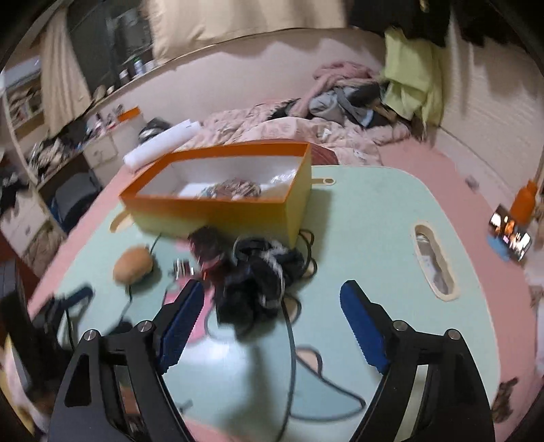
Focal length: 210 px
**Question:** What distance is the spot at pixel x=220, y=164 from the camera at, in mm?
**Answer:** 319 mm

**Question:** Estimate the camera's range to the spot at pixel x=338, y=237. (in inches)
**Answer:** 8.6 in

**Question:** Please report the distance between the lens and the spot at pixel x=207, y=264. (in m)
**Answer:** 0.166 m

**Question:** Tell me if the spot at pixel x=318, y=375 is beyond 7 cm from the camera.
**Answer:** Yes

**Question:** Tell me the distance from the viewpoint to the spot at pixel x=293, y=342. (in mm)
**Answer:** 148 mm

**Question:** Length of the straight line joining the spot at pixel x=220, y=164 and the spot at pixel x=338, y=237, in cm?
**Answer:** 21.6 cm

